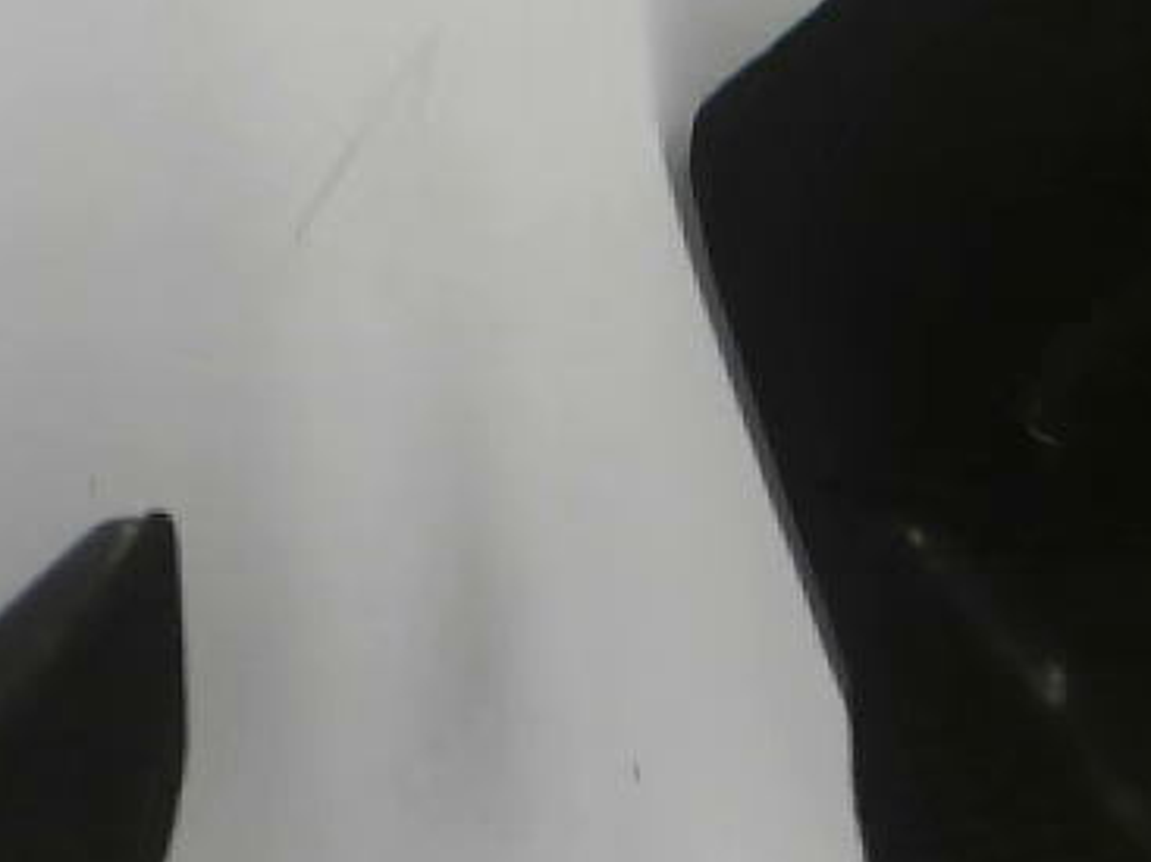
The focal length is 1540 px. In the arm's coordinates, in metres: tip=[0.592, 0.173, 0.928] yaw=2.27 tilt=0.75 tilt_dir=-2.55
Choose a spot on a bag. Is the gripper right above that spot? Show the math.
Bag: at (1118, 145)
Spot straight below the gripper: (418, 731)
Offset right in the picture: about 0.078 m
Offset up in the picture: about 0.063 m
Picture right, in the arm's axes = (cos(yaw), sin(yaw)) = (cos(2.27), sin(2.27)) = (-0.644, 0.765)
Picture up, in the arm's axes = (-sin(yaw), cos(yaw)) = (-0.765, -0.644)
Move = offset right * picture right + offset up * picture up = 0.078 * (-0.644, 0.765) + 0.063 * (-0.765, -0.644) = (-0.098, 0.019) m
New position = tip + move = (0.592, 0.173) + (-0.098, 0.019) = (0.494, 0.192) m
Length of the move = sqrt((-0.098)^2 + 0.019^2) = 0.100 m
Lined up (within 0.02 m)? 0.100 >= 0.02, so no
